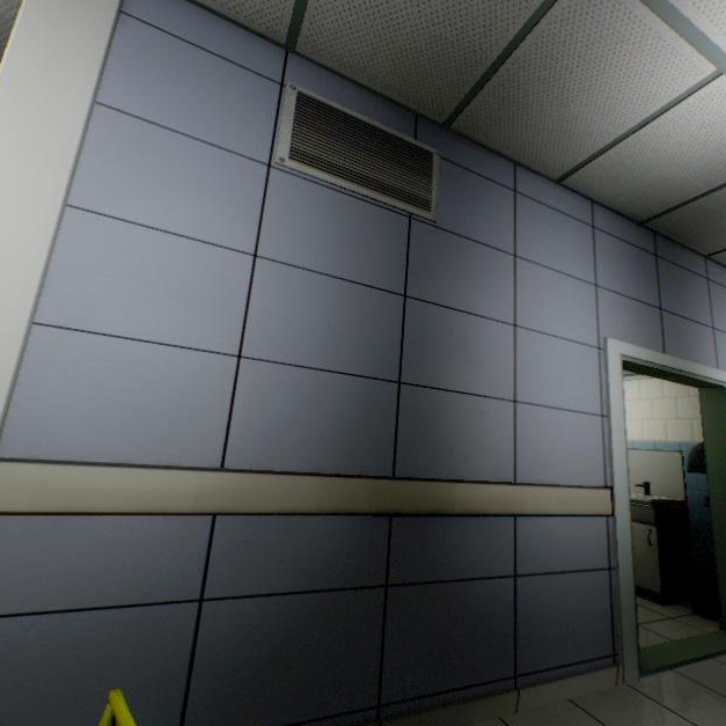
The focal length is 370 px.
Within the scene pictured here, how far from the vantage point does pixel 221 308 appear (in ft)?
5.39

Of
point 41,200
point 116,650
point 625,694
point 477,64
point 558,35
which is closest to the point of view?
point 116,650

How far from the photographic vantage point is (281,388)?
170cm

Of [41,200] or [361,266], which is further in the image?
[361,266]

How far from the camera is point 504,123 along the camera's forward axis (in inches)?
90.1

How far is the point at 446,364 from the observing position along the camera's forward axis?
2.10 m

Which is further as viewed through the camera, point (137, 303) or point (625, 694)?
point (625, 694)

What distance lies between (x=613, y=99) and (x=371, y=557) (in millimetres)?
2775

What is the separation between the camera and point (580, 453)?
244 cm

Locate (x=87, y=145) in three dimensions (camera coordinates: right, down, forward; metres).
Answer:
(-1.13, -0.89, 1.52)

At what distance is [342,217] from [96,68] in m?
1.18

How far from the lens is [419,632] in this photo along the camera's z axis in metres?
1.79

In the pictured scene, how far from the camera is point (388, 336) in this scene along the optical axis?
1.97 m

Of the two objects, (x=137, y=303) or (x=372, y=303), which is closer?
(x=137, y=303)

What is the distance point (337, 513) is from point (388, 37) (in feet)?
7.65

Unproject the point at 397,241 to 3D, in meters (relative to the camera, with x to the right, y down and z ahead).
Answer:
(0.20, -0.69, 2.09)

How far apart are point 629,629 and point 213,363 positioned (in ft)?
9.70

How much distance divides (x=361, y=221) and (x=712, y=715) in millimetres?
3318

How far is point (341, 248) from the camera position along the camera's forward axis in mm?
1938

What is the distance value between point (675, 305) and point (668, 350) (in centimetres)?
47

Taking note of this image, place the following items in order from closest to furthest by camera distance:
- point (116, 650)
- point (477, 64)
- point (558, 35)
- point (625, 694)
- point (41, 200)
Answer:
point (116, 650), point (41, 200), point (558, 35), point (477, 64), point (625, 694)

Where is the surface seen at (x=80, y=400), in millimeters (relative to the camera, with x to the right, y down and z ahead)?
(-1053, 138, 1382)

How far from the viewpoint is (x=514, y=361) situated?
2323mm
